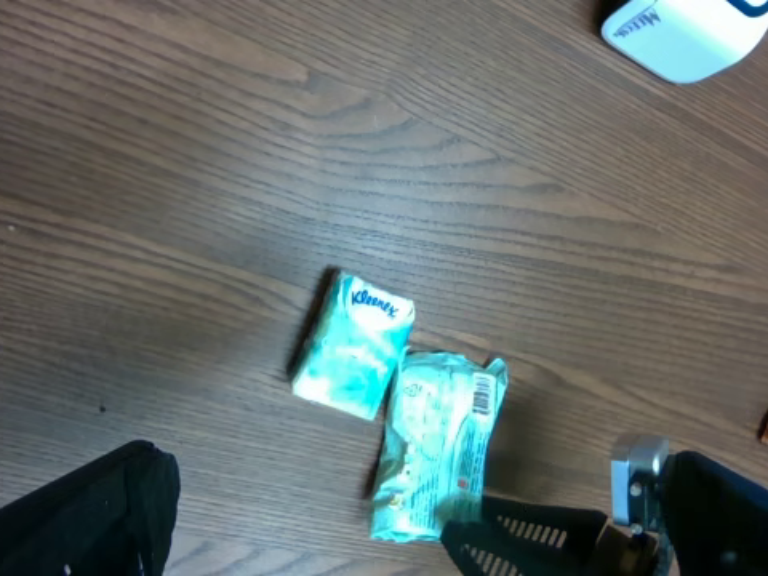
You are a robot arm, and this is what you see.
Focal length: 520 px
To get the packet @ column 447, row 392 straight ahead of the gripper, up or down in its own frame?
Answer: Down.
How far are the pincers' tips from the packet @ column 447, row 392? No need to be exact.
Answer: Approximately 23 centimetres.
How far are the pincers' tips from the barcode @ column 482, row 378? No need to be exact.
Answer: Approximately 24 centimetres.
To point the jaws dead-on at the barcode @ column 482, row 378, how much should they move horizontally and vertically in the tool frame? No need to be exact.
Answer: 4 centimetres right; 13 centimetres down.
